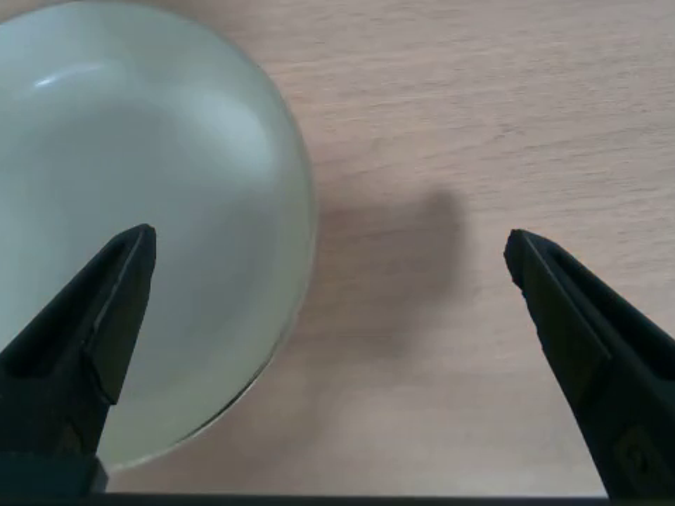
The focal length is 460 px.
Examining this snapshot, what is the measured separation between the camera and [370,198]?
16.9 centimetres

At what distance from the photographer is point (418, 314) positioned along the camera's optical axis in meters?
0.160

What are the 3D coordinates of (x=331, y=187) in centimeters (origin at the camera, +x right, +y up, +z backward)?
(-0.3, 2.4, -16.9)

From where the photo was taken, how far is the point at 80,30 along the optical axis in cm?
16.2

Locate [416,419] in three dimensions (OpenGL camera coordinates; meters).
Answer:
(0.026, -0.054, -0.153)

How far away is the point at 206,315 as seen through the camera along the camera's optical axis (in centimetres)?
15.7

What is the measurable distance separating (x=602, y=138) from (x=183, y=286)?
0.530ft

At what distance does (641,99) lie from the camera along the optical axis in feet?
0.596

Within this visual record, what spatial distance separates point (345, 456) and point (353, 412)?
14mm

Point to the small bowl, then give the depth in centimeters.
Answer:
[63,253], 15.9 centimeters

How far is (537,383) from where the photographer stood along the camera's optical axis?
0.515ft

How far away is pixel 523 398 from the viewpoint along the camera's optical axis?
0.156m

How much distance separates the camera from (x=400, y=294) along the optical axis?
162 millimetres

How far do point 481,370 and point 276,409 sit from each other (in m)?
0.069

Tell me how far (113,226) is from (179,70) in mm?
63
